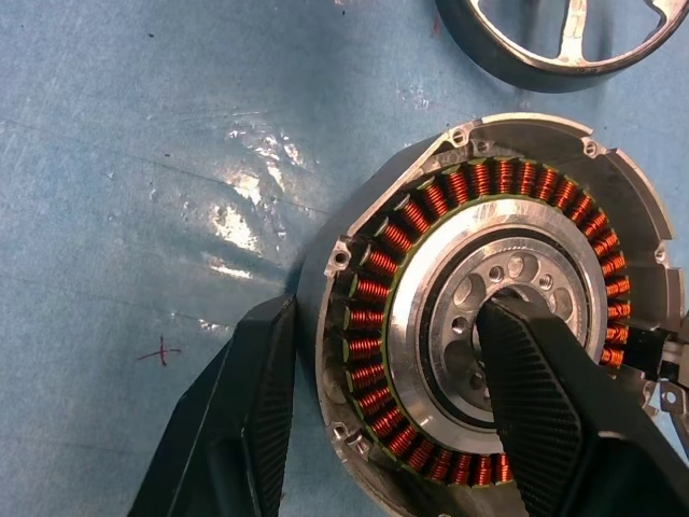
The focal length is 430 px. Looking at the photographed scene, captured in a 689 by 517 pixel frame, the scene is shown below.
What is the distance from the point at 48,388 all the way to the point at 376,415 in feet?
0.235

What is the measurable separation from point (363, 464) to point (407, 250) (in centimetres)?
4.8

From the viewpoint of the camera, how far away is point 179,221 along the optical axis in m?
0.103

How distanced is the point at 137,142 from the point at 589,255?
113 mm

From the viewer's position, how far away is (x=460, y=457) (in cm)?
9.9

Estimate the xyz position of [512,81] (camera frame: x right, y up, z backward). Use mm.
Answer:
(54, 56, -133)

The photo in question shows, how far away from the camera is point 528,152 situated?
0.106 metres

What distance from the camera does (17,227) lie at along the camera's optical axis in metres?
0.091

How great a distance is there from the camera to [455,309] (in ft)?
0.315

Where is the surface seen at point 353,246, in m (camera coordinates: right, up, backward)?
(0.003, 0.003, -0.093)

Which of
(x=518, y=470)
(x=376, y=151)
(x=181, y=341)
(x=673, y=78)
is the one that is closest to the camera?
(x=518, y=470)

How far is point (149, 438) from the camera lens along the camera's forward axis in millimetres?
97

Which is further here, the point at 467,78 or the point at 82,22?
the point at 467,78

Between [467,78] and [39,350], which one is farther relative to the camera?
[467,78]

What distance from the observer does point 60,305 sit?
93 mm

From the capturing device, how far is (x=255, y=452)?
0.206 ft

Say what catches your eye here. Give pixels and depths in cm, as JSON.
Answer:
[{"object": "motor housing", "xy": [431, 205], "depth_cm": 9.3}]
